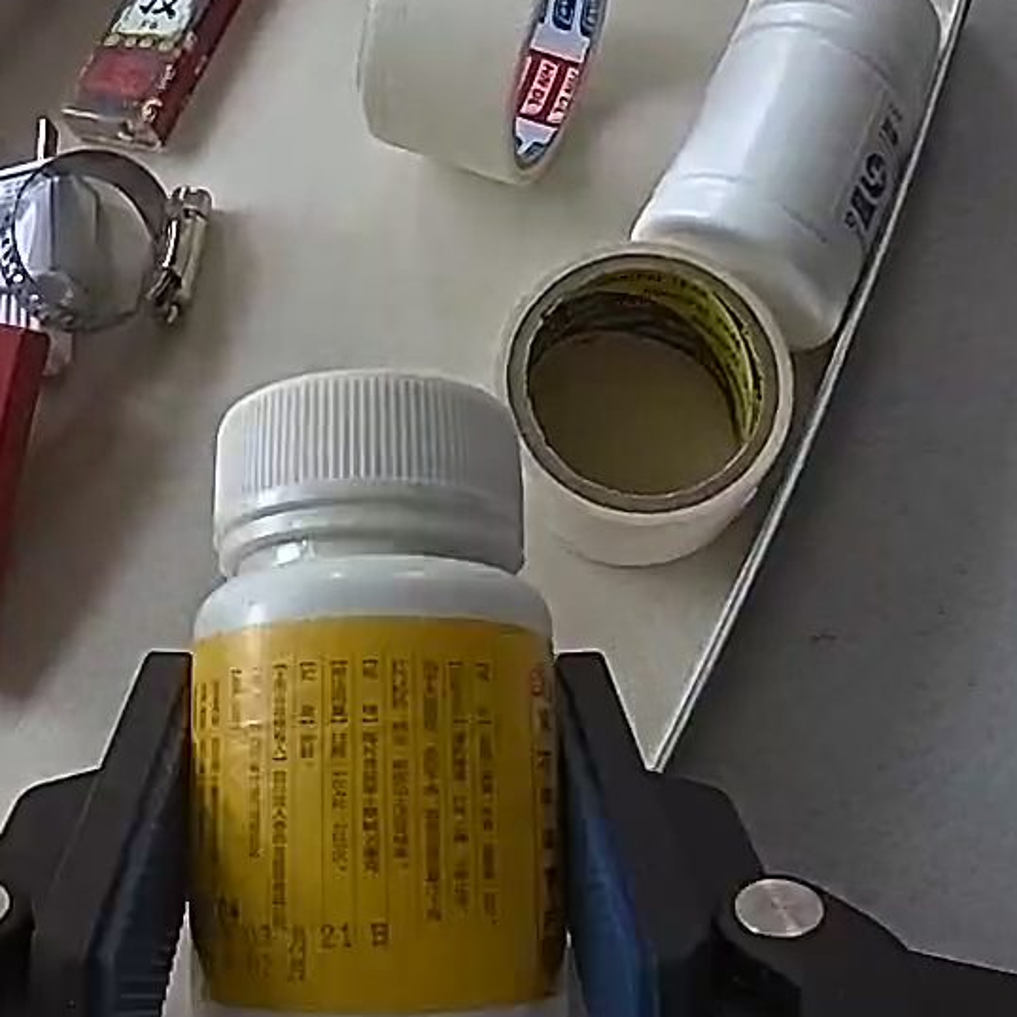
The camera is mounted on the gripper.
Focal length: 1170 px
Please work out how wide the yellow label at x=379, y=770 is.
About 3.1 centimetres.
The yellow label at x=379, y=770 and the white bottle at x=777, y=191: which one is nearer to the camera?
The yellow label.
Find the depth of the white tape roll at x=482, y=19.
About 18.4 centimetres.
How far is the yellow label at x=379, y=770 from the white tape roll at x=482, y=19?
About 13.1 centimetres.
